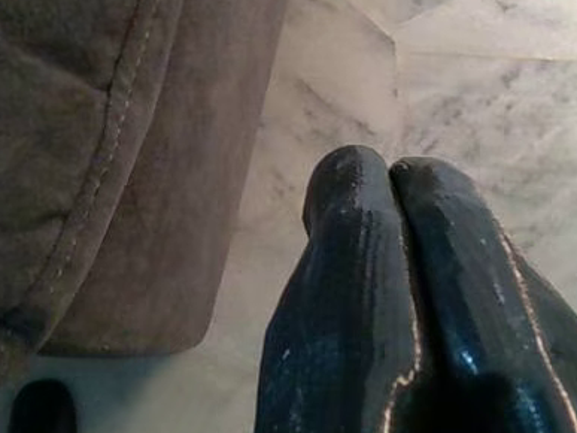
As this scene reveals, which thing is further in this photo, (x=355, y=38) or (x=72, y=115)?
(x=355, y=38)

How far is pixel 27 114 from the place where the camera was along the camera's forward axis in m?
0.156

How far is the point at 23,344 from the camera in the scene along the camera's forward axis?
6.43 inches

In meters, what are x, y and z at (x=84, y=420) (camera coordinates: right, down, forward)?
(-0.222, 0.220, 0.687)

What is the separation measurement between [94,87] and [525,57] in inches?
25.30

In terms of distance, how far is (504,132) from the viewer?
0.677 m

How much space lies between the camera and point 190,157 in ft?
0.843

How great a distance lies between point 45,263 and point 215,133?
0.458 ft

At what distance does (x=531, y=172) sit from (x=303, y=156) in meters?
0.261

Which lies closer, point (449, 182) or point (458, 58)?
point (449, 182)

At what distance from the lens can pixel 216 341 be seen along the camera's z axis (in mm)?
684

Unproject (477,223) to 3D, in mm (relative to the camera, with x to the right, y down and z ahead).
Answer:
(23, 1, 72)

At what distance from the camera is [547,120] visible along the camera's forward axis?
2.209 feet

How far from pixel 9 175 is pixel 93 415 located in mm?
597

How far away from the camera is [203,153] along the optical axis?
10.89 inches

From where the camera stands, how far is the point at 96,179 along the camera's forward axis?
0.555 feet

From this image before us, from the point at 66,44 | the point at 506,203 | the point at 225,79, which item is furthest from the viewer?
the point at 506,203

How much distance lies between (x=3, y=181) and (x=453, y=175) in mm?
118

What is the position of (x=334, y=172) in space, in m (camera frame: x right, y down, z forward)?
(0.006, -0.006, 0.084)

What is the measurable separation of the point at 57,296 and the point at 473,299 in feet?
0.435

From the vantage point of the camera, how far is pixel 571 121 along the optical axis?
670mm

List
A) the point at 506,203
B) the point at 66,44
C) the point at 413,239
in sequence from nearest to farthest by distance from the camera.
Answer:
the point at 413,239 → the point at 66,44 → the point at 506,203
